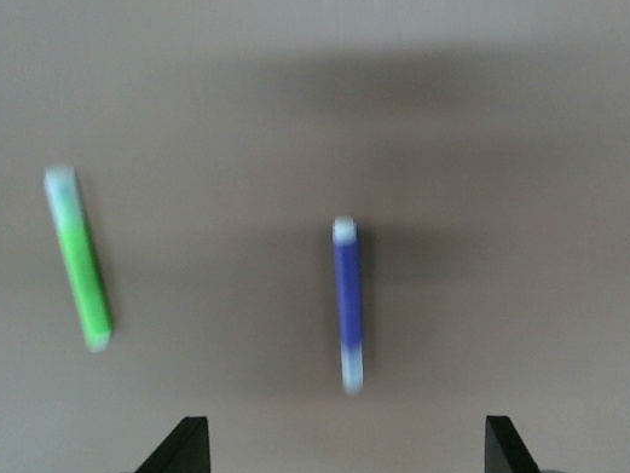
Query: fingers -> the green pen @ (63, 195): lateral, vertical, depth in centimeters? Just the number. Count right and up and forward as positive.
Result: [-18.9, 8.5, 13.8]
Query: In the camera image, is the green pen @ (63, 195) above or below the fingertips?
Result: above
